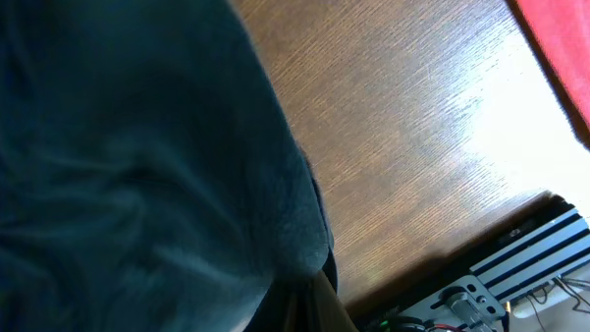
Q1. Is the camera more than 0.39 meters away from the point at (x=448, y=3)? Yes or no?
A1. No

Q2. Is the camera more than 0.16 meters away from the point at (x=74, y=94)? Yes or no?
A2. Yes

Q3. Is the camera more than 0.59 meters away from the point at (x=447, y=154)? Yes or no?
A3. No

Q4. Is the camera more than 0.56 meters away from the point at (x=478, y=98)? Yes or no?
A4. No

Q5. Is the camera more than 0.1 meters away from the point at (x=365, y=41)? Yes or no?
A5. Yes

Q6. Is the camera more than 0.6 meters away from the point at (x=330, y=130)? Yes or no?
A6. No

